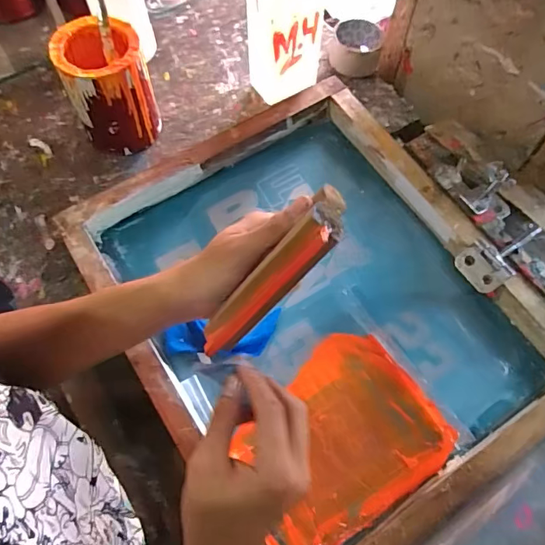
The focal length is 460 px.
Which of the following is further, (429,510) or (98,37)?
(98,37)

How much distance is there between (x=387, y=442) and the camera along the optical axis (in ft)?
1.67

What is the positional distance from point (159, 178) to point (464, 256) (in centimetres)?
40.8

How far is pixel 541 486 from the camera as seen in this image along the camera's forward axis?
0.48 m

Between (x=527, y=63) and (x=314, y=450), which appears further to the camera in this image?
(x=527, y=63)

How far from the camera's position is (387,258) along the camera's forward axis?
62.3 cm

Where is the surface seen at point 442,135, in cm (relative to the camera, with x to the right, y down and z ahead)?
(25.1, -20.0, 69.6)

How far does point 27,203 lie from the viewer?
2.165 feet

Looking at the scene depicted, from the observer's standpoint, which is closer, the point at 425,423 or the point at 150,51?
the point at 425,423

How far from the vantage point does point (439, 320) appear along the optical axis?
1.904 ft

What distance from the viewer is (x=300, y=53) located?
69.4 centimetres

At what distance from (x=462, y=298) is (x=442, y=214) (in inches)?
4.55

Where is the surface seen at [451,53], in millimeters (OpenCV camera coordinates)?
(270, -326, 716)

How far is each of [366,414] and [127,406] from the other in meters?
0.33

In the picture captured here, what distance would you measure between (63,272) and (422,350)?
18.56 inches

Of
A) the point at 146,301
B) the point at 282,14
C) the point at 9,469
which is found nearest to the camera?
the point at 9,469

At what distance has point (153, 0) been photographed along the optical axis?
32.78 inches

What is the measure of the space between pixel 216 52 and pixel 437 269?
0.51 meters

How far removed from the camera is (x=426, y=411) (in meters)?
0.52

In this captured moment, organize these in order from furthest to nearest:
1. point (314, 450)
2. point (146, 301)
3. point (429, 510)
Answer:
1. point (314, 450)
2. point (429, 510)
3. point (146, 301)

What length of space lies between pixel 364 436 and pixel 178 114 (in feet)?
1.79

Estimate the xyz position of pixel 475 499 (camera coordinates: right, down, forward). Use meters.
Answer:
(0.208, 0.233, 0.453)

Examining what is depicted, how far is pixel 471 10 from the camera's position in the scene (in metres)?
0.66
